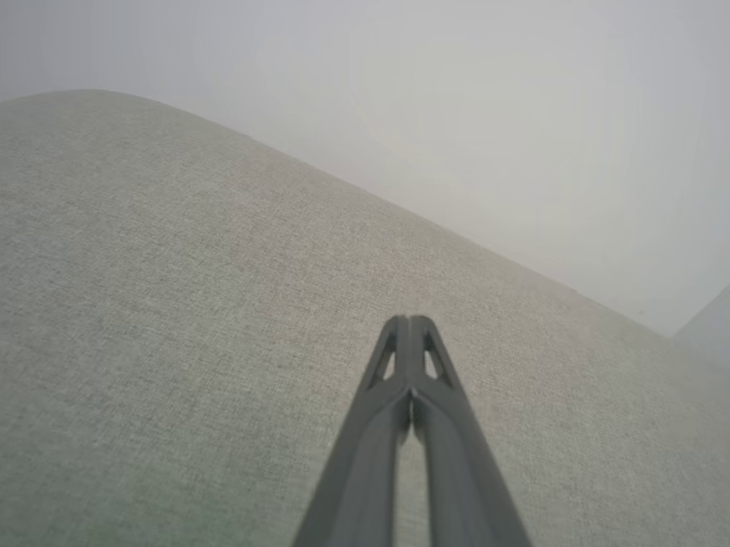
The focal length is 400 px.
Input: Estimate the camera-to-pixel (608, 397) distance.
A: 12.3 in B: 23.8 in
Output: A: 12.3 in
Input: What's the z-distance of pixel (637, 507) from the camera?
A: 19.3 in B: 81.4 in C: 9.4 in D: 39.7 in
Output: C: 9.4 in
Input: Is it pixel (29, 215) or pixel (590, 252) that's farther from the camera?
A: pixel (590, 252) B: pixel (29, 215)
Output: A: pixel (590, 252)
